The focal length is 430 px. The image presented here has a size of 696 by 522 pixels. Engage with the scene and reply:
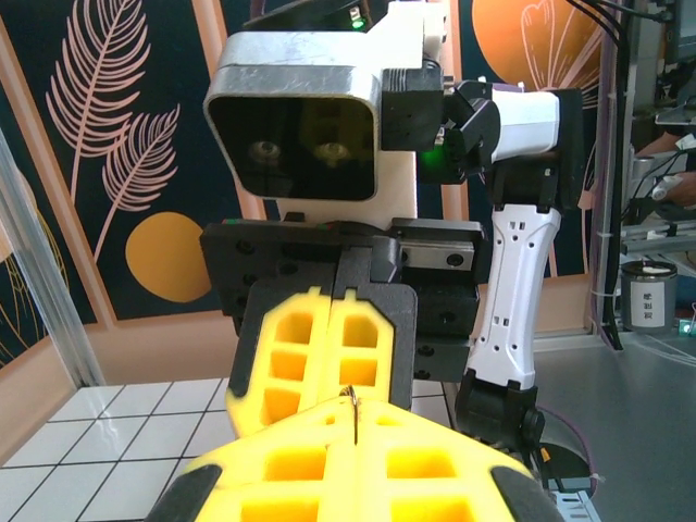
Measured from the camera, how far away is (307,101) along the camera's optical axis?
0.105m

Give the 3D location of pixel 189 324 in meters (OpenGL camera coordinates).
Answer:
(-0.311, -0.122, -0.856)

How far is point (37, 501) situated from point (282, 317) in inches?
27.26

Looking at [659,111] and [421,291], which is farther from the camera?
[659,111]

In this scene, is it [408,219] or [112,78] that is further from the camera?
[112,78]

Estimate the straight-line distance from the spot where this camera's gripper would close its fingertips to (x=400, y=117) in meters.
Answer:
0.073

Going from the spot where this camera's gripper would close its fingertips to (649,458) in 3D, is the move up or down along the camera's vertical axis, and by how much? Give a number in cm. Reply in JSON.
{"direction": "down", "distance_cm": 20.3}

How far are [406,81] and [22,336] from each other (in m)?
0.930

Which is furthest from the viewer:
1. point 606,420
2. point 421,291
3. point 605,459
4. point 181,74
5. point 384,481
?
point 181,74

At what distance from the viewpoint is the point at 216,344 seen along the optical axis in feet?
2.833

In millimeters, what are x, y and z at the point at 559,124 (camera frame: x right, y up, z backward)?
(209, 136, -419)

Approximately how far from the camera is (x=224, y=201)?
0.764 metres

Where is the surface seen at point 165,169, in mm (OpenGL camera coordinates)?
(-315, 165, -748)

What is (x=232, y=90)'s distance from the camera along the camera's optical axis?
0.105 metres

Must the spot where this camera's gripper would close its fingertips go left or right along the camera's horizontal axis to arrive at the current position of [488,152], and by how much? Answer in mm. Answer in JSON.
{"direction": "right", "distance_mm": 90}

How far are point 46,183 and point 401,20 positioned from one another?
868mm

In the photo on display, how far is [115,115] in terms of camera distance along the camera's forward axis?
0.720 meters

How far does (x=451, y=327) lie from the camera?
0.553 feet

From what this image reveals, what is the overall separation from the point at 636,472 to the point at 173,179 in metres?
0.799

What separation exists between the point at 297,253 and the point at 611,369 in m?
0.707

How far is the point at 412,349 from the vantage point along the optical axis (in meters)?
0.122

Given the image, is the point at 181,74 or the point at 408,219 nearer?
the point at 408,219

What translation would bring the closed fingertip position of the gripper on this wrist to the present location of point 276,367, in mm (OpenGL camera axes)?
(-22, 4, -32)

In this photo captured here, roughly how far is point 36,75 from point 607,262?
3.268 ft

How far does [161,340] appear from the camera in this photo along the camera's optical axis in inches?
34.33

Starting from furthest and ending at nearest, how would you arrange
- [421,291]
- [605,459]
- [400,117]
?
1. [605,459]
2. [421,291]
3. [400,117]

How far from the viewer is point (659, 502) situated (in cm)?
46.6
